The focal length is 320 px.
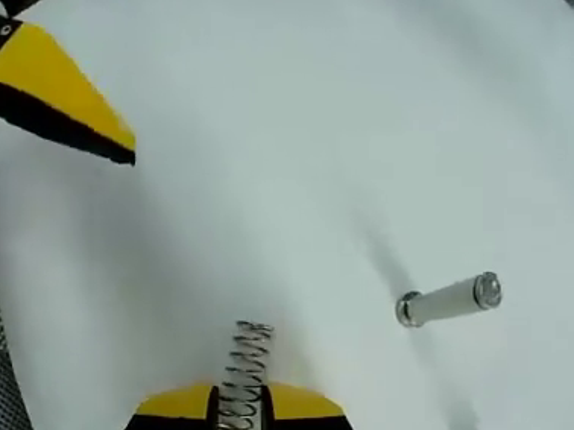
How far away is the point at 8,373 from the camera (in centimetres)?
10.8

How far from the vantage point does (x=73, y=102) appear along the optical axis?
0.062m

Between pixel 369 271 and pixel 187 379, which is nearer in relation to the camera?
pixel 187 379

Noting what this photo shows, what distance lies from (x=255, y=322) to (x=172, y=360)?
0.039 m

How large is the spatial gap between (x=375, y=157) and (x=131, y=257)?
13.0 cm

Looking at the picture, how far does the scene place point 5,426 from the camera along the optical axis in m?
0.092

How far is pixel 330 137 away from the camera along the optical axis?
0.165 meters

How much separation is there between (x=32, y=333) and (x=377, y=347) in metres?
0.161

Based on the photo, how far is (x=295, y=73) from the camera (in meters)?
0.181

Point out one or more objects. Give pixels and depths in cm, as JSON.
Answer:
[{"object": "small spring", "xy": [248, 359], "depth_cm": 12.0}, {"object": "metal pin", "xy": [448, 300], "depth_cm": 9.8}]

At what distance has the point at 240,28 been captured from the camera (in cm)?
19.7

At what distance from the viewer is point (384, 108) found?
17.8 centimetres

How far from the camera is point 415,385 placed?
0.122 m

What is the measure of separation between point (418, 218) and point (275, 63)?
0.398 feet

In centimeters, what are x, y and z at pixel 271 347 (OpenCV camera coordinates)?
(-0.5, 5.3, 12.3)

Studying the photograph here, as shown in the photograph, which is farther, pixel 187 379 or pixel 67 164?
pixel 67 164

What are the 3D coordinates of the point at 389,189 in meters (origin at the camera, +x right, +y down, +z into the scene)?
(0.052, -0.014, 0.157)
